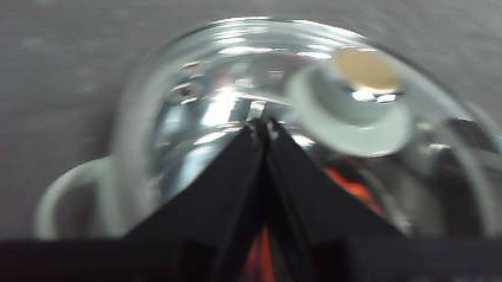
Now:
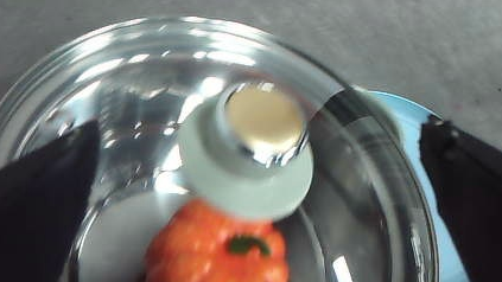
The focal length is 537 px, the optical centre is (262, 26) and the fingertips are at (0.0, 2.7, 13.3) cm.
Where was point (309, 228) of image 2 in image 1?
[389, 205]
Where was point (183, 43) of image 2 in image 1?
[293, 42]
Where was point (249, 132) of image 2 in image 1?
[352, 79]
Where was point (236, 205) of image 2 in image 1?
[337, 138]
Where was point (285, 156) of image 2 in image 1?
[382, 97]
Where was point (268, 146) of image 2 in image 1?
[369, 89]
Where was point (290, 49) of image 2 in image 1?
[390, 53]
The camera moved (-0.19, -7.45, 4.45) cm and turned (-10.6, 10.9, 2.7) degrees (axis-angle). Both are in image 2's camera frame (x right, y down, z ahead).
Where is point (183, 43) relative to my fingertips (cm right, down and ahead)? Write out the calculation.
Match in image 1: (293, 42)
Lens distortion: small
Corrected for the turn = (293, 42) rotated by (10.6, -10.9, -2.7) degrees = (188, -58)
Shift in y = -58 − 43 = -101 px
Pixels from centre = -58 − 26 = -84 px
Depth = (focal length × move down − pixels from centre × move ahead) / shift = (537 × (-7.45) − (-84) × 4.45) / (-101) = (-4000.65 − (-373.8)) / (-101) = -3626.85 / (-101) = 35.9 cm
Right of the camera = (x − centre x) × depth / focal length = (183 − 262) × 35.9 / 537 = -5.3 cm
Down from the camera = (y − centre y) × depth / focal length = (43 − 26) × 35.9 / 537 = 1.1 cm
From the fingertips = (right, down, depth) − fingertips = (-5.3, 1.1, 35.9) − (0.0, 2.7, 13.3) = (-5.3, -1.6, 22.6) cm
Would closing now pinch that exact spot? no
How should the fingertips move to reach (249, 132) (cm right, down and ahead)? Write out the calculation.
Match in image 1: (352, 79)
Lens distortion: small
Corrected for the turn = (352, 79) rotated by (10.6, -10.9, -2.7) degrees = (249, -23)
Shift in y = -23 − 132 = -155 px
Pixels from centre = -23 − 26 = -49 px
Depth = (focal length × move down − pixels from centre × move ahead) / shift = (537 × (-7.45) − (-49) × 4.45) / (-155) = (-4000.65 − (-218.05)) / (-155) = -3782.6 / (-155) = 24.4 cm
Right of the camera = (x − centre x) × depth / focal length = (249 − 262) × 24.4 / 537 = -0.6 cm
Down from the camera = (y − centre y) × depth / focal length = (132 − 26) × 24.4 / 537 = 4.8 cm
From the fingertips = (right, down, depth) − fingertips = (-0.6, 4.8, 24.4) − (0.0, 2.7, 13.3) = (-0.6, 2.1, 11.1) cm
Would closing now pinch that exact spot? no
